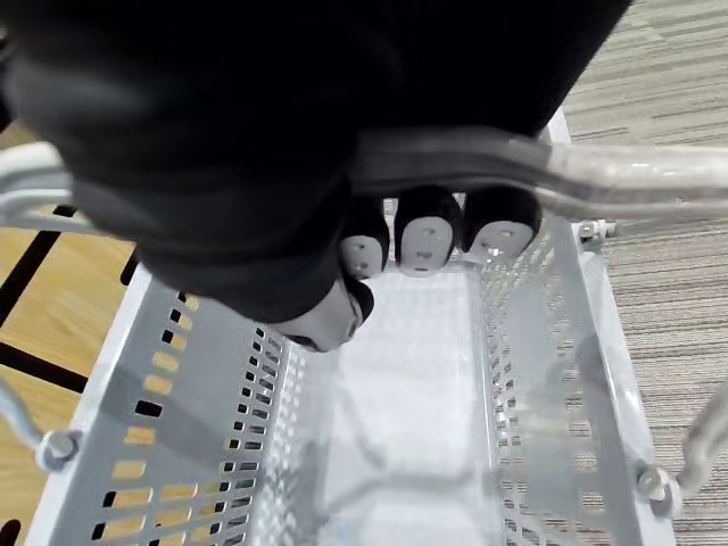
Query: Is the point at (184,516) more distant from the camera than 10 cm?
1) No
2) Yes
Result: 2
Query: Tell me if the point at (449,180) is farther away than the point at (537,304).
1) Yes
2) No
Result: 2
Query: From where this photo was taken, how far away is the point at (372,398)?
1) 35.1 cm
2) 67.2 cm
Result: 1
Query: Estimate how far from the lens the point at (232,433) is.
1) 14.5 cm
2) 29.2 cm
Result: 2
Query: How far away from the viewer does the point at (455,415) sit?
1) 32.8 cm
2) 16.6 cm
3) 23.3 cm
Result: 1
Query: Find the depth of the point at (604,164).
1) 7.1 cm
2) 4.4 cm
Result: 1
